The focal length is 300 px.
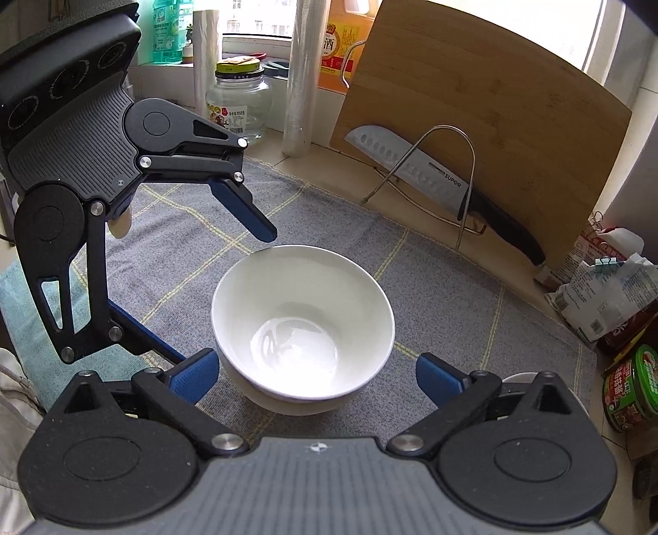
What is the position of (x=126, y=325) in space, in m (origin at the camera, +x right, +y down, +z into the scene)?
(-0.095, 0.021, 0.129)

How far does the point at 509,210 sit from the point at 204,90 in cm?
54.9

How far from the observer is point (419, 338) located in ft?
0.953

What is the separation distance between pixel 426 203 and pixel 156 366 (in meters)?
0.409

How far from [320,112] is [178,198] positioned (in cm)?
27.8

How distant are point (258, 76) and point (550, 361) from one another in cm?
58.9

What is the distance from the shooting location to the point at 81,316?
0.252m

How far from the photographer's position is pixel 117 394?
0.254 feet

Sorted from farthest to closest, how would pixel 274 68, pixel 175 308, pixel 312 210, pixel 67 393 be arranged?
1. pixel 274 68
2. pixel 312 210
3. pixel 175 308
4. pixel 67 393

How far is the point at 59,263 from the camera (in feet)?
0.346

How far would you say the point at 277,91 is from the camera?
0.477m

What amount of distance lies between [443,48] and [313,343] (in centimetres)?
37.1

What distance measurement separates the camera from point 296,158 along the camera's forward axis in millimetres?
479

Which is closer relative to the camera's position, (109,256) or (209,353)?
(209,353)

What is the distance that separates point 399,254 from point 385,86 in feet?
0.724

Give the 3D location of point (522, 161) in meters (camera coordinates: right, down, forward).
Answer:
(0.245, -0.145, 0.285)

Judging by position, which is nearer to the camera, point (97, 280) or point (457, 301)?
point (97, 280)

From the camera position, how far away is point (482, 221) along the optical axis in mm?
336

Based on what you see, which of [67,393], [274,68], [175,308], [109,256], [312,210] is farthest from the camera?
[274,68]

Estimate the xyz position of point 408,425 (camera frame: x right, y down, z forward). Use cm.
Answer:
(7.8, 12.3, 23.5)

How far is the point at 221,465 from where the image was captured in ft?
0.159

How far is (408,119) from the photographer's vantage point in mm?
333

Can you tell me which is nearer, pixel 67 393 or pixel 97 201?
pixel 67 393
